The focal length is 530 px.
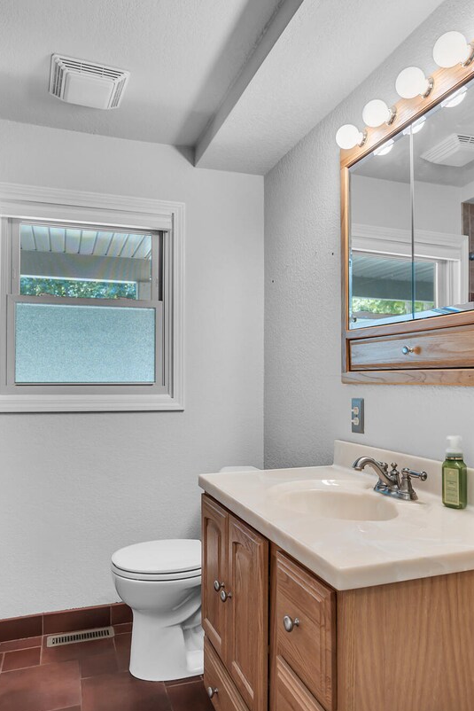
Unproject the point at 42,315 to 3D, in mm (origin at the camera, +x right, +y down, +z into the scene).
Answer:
(-951, -197, 2622)

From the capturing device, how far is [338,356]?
2.14 meters

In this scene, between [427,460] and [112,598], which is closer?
[427,460]

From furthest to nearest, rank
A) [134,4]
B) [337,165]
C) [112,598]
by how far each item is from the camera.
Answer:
[112,598]
[337,165]
[134,4]

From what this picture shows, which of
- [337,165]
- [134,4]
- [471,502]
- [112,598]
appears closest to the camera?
[471,502]

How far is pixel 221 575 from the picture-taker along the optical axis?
5.36 ft

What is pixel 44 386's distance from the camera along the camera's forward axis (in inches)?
101

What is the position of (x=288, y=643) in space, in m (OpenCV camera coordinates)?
(0.11, 0.64, 1.18)

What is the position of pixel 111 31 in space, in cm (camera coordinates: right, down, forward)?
(-44, -112, 187)

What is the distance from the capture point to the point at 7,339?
2.55 metres

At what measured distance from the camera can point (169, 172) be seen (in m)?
2.77

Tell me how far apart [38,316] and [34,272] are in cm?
22

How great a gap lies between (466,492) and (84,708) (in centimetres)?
157

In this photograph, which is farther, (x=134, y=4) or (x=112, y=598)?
(x=112, y=598)

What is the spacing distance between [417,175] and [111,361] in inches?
67.7

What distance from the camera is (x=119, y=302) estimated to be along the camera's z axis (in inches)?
107

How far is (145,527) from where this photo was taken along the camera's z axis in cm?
265

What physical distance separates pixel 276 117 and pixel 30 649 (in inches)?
100

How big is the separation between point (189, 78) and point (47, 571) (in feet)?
7.42

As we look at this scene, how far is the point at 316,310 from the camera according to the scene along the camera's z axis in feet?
7.58

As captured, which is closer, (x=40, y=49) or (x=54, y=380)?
(x=40, y=49)

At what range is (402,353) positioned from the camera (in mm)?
1700

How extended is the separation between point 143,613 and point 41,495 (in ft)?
2.51
